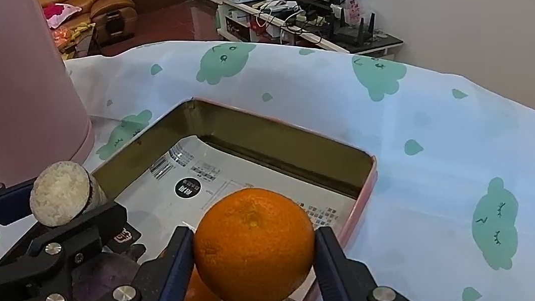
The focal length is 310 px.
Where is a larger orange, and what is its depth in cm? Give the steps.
Pixel: (254, 240)
Endpoints: (193, 247), (313, 247)
Apparent size = 313 - 193 = 120 px
Physical size ≈ 4.3 cm
Depth = focal length · physical size / apparent size = 310 · 4.3 / 120 = 11.1 cm
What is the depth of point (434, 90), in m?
0.200
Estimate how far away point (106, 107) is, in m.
0.298
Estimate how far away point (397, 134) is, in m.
0.207
